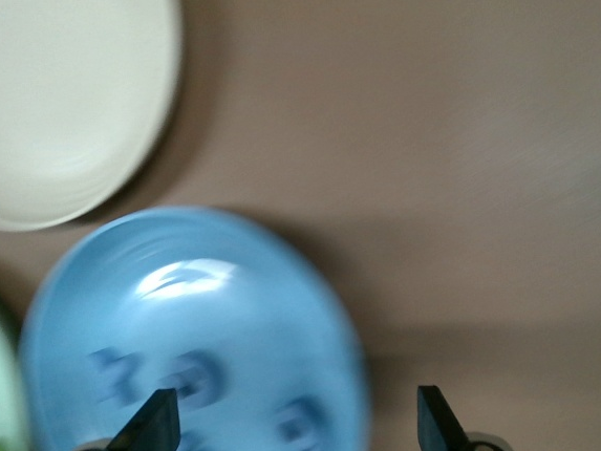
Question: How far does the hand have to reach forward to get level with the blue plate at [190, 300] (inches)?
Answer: ~2.9 in

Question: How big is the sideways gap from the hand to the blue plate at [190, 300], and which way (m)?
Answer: left: 0.068 m

